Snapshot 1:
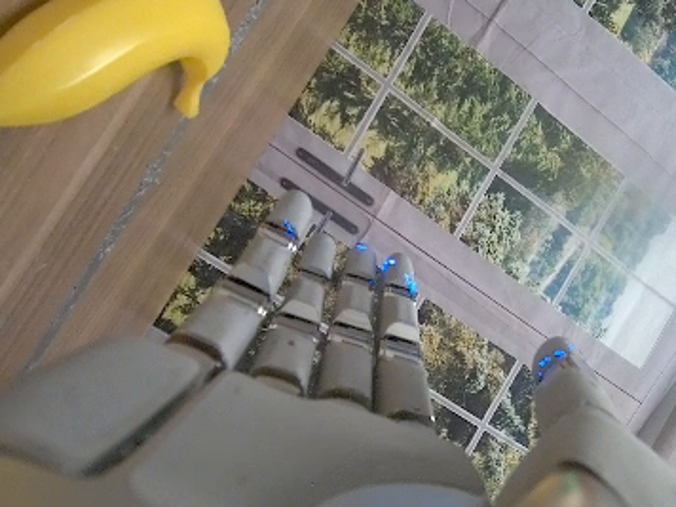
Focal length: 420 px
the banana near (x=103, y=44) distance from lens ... 8.1 in
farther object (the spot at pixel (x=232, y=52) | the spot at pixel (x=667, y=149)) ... the spot at pixel (x=667, y=149)
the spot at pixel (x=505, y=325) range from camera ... 25.7 in
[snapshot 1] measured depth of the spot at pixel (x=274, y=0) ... 15.7 in
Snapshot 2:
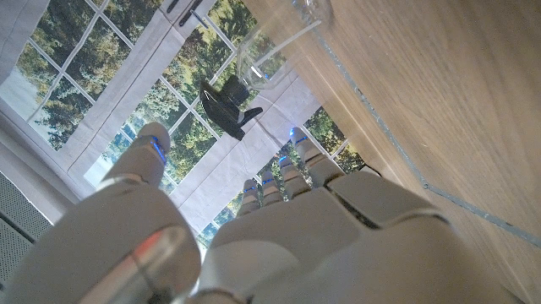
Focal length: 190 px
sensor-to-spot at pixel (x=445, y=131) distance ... 7.2 in
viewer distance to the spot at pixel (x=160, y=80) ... 21.5 in
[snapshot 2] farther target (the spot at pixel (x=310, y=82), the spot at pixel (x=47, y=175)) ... the spot at pixel (x=47, y=175)
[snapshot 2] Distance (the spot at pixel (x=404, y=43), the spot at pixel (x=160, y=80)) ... 23.1 in
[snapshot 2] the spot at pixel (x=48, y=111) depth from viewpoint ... 22.9 in
